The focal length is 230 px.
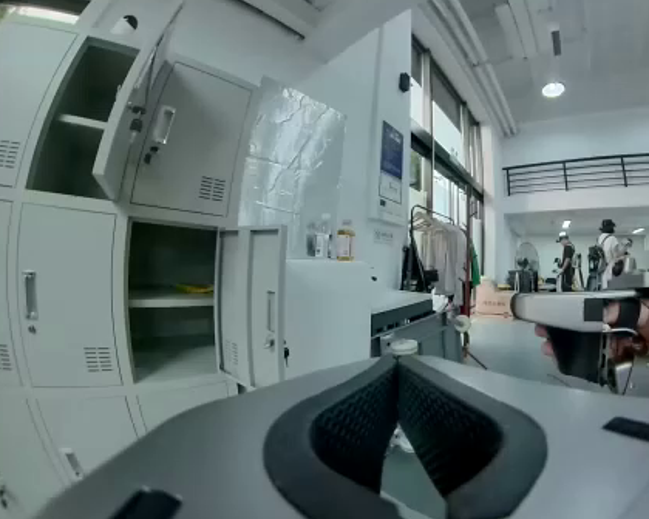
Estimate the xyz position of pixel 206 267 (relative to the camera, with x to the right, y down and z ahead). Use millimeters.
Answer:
(-509, 39, 1011)

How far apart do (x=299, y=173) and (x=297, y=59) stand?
40.31 inches

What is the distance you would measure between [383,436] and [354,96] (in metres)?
1.979

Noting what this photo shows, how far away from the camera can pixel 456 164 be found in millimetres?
3177

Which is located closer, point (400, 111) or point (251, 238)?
point (251, 238)

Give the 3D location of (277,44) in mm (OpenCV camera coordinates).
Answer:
(-379, -1314, 1167)

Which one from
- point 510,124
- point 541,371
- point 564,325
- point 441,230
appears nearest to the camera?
point 564,325

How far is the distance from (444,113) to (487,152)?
85.35 inches

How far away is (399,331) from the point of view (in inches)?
45.41

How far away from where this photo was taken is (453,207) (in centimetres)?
334.3

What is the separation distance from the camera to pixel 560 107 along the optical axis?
3.247 meters

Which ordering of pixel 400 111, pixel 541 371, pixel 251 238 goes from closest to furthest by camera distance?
pixel 251 238 → pixel 541 371 → pixel 400 111

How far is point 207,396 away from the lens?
0.622 metres

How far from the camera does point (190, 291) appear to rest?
80.1 cm

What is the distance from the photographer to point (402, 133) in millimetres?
1910

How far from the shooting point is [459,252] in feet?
6.969

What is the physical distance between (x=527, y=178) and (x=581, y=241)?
85.97 inches

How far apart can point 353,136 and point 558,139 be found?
6320mm

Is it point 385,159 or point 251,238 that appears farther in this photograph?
point 385,159

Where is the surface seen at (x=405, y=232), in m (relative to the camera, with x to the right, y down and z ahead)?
(0.702, -0.238, 1.947)

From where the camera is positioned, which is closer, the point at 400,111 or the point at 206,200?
the point at 206,200

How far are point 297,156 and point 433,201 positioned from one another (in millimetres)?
2594

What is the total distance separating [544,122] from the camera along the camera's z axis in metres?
3.814
